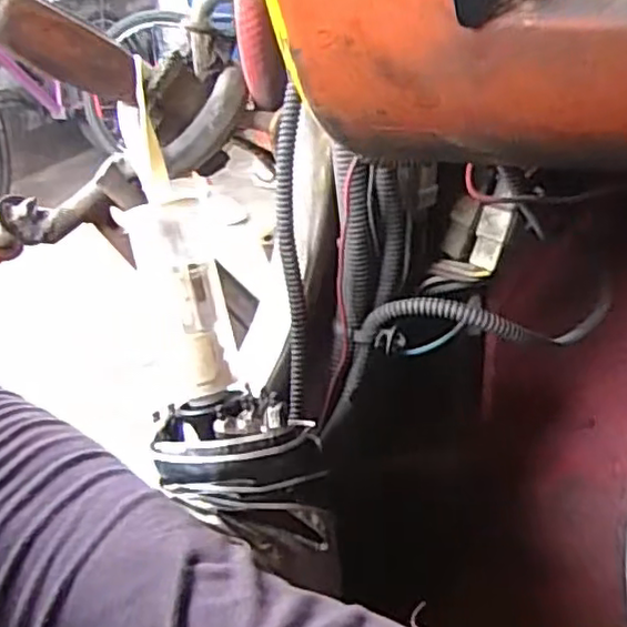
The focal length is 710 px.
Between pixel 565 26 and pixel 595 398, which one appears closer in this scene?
pixel 565 26

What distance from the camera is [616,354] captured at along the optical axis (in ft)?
1.739

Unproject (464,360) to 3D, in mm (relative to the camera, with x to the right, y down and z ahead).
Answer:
(90, 28, 426)

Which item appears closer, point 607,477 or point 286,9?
point 286,9

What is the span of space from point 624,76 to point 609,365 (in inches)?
16.49

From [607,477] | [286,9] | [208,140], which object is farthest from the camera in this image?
[607,477]

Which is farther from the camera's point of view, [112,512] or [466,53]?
[112,512]

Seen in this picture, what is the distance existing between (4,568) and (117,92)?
20.3 cm

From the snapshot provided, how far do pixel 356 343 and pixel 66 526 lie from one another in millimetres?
160

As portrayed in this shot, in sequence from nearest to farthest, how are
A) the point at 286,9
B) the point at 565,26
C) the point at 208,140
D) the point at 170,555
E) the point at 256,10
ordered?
the point at 565,26, the point at 286,9, the point at 170,555, the point at 256,10, the point at 208,140

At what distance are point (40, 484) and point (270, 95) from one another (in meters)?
0.195

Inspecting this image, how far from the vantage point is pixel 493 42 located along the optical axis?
0.157 m

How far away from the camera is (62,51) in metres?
0.295

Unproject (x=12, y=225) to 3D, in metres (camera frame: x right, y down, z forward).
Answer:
(-0.180, -0.052, 0.416)

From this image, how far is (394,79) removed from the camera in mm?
176

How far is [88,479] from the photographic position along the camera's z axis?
0.242 m

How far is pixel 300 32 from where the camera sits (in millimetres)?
173

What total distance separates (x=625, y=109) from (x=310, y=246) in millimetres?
185

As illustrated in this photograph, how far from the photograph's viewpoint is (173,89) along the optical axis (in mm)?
320

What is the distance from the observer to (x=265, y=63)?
0.309 m

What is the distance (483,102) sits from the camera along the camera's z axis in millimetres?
172

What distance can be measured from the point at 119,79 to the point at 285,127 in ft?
0.256

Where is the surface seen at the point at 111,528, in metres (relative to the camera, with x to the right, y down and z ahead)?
(-0.063, 0.067, 0.221)
